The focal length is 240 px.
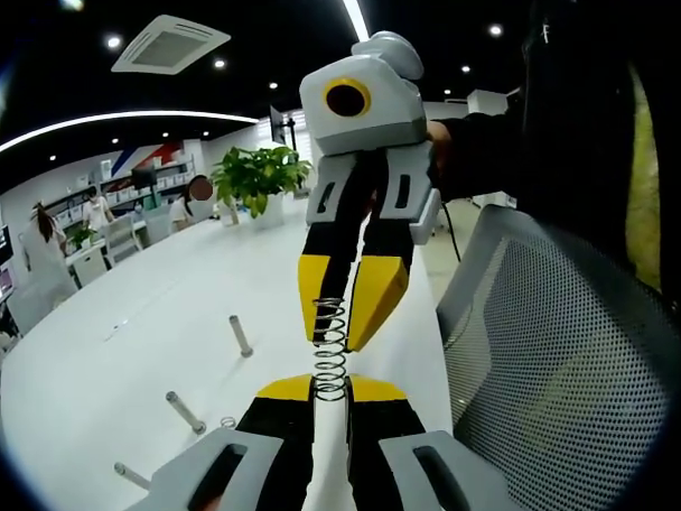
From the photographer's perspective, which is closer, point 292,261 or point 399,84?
point 399,84

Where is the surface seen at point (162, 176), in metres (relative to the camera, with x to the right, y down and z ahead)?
(-4.499, -2.087, 4.568)

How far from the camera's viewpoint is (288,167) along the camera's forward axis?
820 millimetres

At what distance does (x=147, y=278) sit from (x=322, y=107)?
2.374 feet

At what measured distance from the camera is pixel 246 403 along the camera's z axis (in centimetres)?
19.8

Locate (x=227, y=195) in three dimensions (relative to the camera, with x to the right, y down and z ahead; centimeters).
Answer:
(-42.6, -23.2, 81.2)

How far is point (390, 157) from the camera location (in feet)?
0.469

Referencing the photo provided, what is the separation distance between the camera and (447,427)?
0.509ft

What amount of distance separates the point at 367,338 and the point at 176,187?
6.686 m

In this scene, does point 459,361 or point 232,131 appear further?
point 232,131

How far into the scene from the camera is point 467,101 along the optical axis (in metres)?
3.917

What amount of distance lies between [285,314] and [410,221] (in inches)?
11.17

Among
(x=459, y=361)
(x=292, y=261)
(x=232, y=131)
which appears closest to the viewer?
(x=459, y=361)

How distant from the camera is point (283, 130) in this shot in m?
2.178

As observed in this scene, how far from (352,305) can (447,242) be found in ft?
10.252

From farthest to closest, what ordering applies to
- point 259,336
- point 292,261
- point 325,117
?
point 292,261, point 259,336, point 325,117

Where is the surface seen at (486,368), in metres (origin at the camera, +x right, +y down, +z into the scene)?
(0.150, 0.112, 0.188)

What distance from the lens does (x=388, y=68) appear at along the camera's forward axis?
10.1 cm

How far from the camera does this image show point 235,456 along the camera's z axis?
0.143ft

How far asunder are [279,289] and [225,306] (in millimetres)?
105

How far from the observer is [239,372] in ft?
0.785

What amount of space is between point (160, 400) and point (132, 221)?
315.9 centimetres

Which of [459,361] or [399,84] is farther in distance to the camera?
[459,361]
